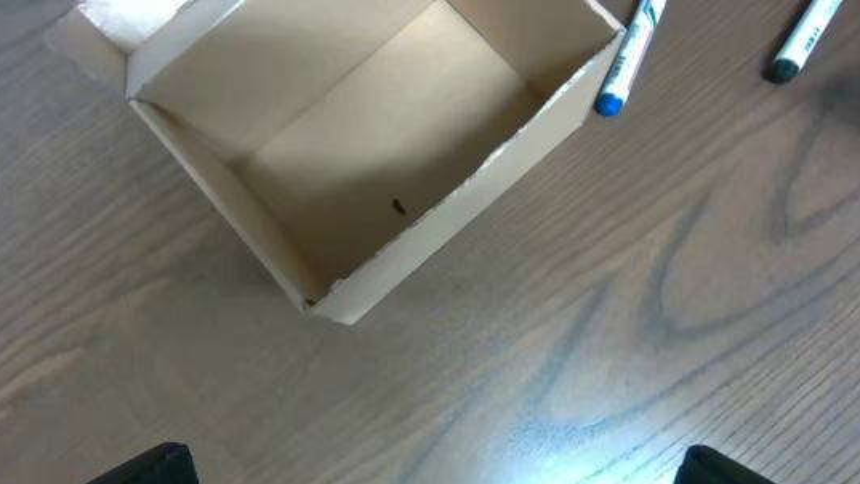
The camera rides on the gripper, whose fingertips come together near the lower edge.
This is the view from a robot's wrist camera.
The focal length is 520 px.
Would the gripper still be short of the black-capped white marker near (x=804, y=37) after advancing 20 cm in the direction it points? Return a boolean. True
For a straight-on approach to the blue-capped white marker near (x=615, y=88), what lateral and vertical repositioning does the gripper need first? Reply in plain English. That's 11.3 cm to the right and 4.3 cm up.
need to line up on the black-capped white marker near (x=804, y=37), how much each way
Reply in plain English. Go 22.6 cm to the right and 7.2 cm up.
how far till the fingertips are even with the blue-capped white marker near (x=615, y=88)
Reply in plain English. Around 26.6 cm forward.
